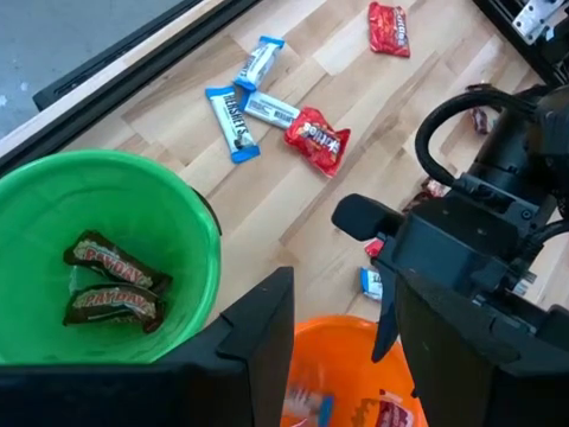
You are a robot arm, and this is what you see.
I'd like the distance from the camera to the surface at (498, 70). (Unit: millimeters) 616 mm
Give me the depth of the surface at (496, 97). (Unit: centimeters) 22.5 cm
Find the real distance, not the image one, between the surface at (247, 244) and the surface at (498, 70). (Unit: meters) 0.516 m
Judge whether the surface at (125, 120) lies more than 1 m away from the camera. No
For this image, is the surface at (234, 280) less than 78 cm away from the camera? Yes
